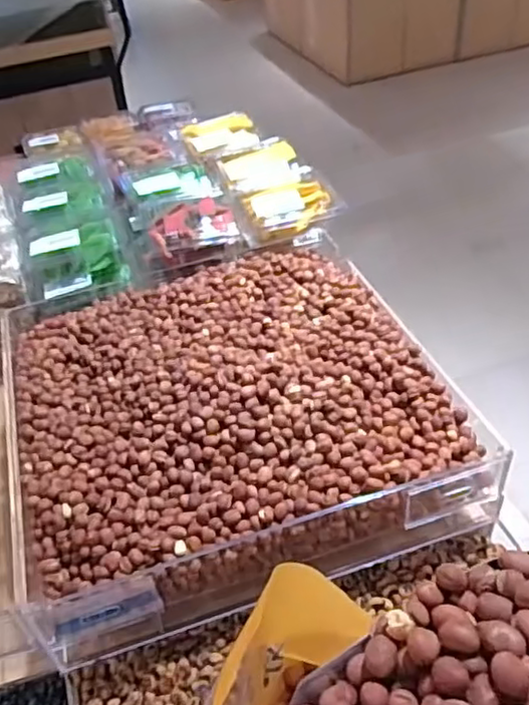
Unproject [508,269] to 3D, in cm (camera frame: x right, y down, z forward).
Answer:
(94.1, -31.9, 253.7)

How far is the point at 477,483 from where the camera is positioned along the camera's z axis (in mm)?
541

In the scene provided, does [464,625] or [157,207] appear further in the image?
[157,207]

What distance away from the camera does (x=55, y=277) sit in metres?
0.774

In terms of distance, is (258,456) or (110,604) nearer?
(110,604)

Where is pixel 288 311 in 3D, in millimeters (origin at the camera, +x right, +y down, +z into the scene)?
(26, -44, 697)

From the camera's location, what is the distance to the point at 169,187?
2.865ft

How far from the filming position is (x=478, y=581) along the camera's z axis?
0.804 feet

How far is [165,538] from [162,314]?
0.969 feet

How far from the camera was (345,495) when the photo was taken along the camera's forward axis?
51.4cm

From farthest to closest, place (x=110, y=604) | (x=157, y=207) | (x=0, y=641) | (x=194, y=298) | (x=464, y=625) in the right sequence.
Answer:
(x=157, y=207) → (x=194, y=298) → (x=0, y=641) → (x=110, y=604) → (x=464, y=625)

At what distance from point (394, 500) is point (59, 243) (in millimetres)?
491

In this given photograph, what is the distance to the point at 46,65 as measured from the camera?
250.4cm

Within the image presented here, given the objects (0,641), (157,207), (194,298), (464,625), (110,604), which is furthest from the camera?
(157,207)

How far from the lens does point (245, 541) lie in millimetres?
498

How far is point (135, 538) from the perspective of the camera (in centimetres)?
50.1

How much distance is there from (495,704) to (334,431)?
0.357 meters

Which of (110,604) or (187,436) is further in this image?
(187,436)

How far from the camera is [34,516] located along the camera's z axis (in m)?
0.527

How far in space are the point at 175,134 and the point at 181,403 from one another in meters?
0.572

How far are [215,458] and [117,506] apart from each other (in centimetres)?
9.0

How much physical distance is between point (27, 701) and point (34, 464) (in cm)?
19.1

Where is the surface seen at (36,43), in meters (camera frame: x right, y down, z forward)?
(-0.843, -1.139, 2.419)
